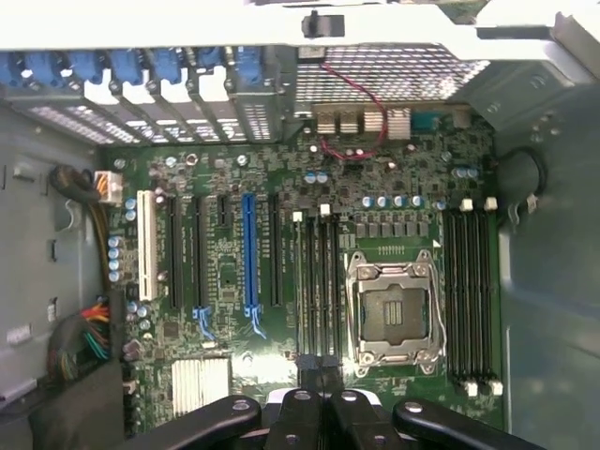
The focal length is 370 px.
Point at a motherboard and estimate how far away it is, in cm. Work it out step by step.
Pixel: (267, 262)
Endpoints: (123, 288), (496, 270)
Size in the image = √((496 - 123)² + (288 - 270)²) = 373 px
Real size ≈ 31.2 cm
Depth = focal length · real size / size in the image = 370 · 31.2 / 373 = 30.9 cm
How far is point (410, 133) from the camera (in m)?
0.311
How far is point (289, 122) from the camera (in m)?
0.302
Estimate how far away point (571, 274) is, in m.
0.236
